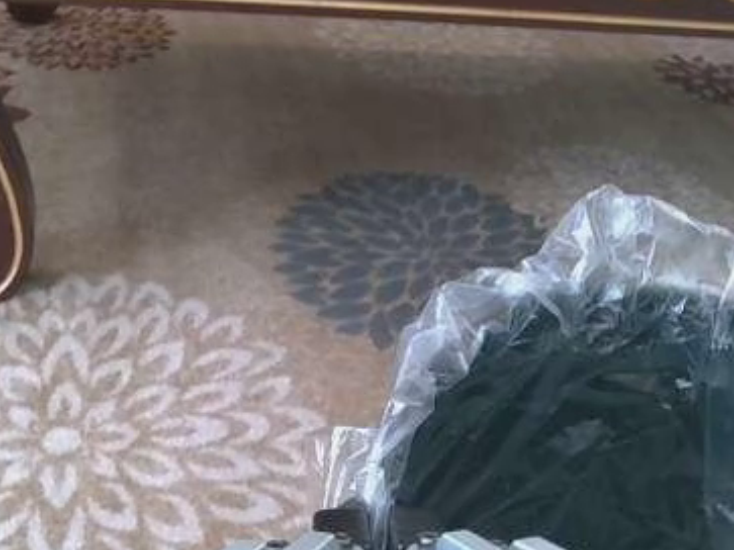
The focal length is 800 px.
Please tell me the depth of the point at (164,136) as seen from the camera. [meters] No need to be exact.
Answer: 1.08 meters
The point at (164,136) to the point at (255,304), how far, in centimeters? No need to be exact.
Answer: 36 centimeters
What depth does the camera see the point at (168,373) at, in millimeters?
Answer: 745 millimeters
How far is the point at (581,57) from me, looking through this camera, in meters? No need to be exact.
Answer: 1.54 meters
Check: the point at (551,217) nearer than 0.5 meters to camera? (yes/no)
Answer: no
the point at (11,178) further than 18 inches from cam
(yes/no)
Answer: yes
